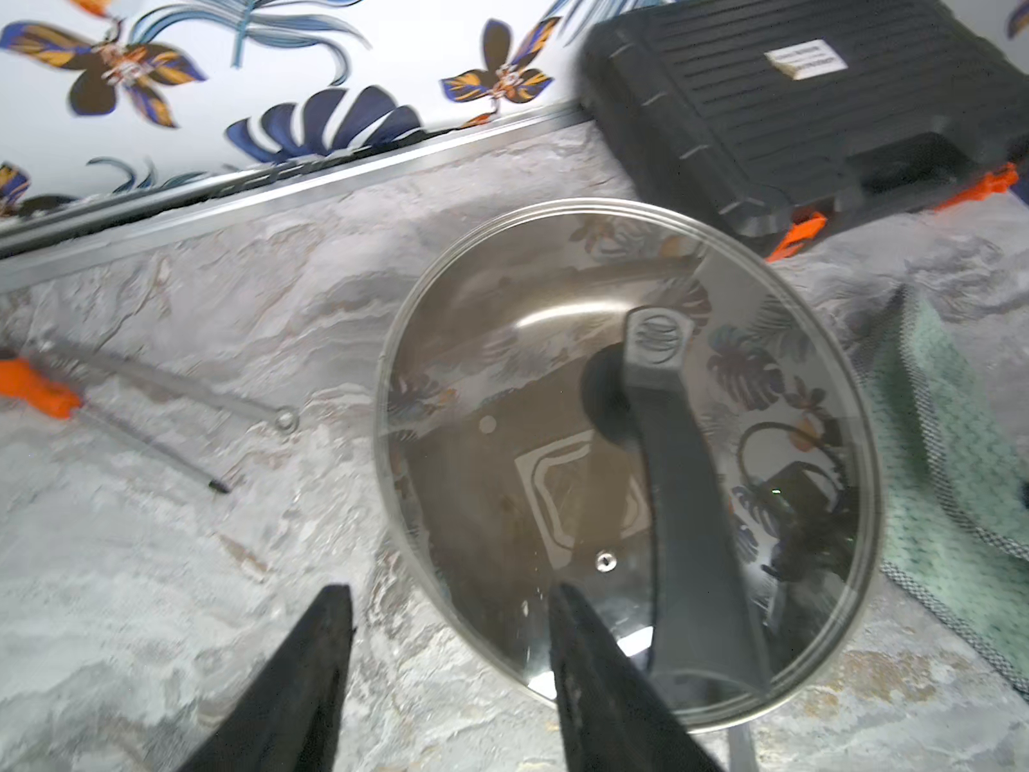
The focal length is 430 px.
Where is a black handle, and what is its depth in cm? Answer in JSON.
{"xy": [707, 631], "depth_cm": 15.3}
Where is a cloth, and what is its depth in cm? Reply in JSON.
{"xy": [939, 484], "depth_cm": 32.4}
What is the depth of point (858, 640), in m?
0.304
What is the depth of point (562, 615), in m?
0.084
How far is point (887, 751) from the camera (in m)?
0.281
